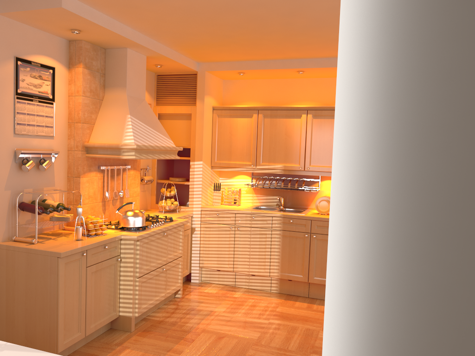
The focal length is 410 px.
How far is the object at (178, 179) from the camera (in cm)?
530.3
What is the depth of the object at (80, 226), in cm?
335.5
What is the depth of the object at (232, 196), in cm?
534.8
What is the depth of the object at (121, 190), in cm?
431.1
